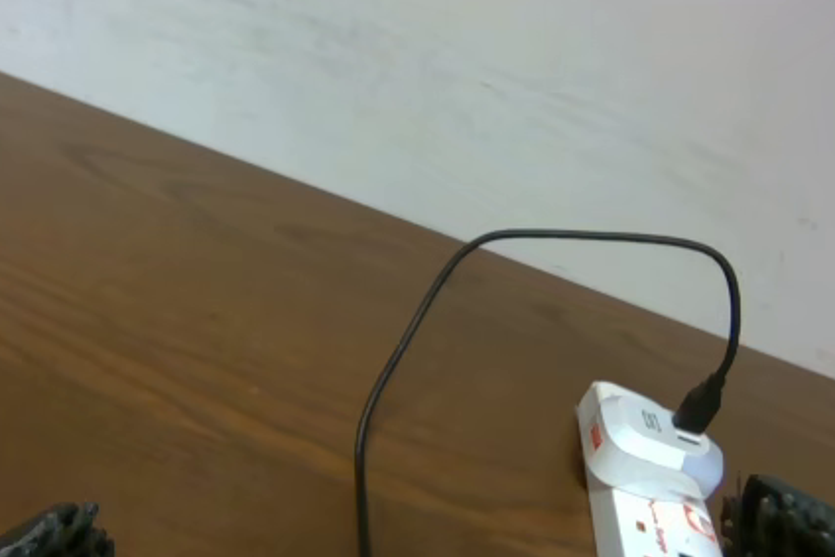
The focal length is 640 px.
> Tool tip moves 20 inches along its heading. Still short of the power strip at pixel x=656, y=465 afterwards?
No.
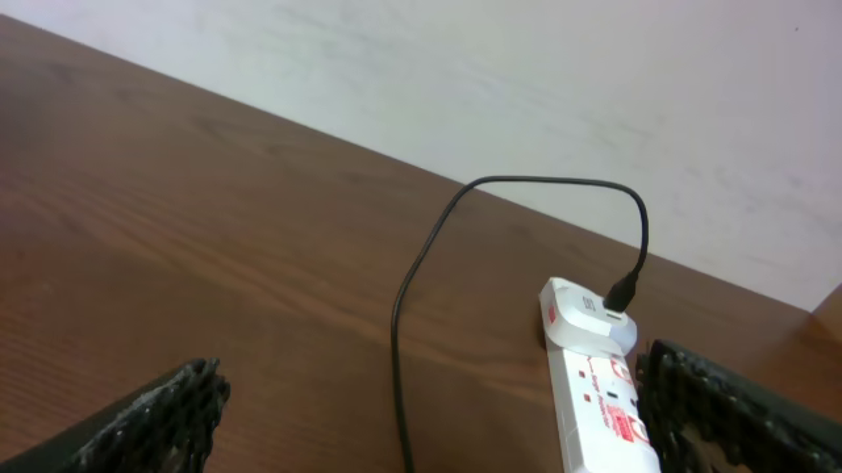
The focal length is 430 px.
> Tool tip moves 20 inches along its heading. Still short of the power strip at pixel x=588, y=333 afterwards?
No.
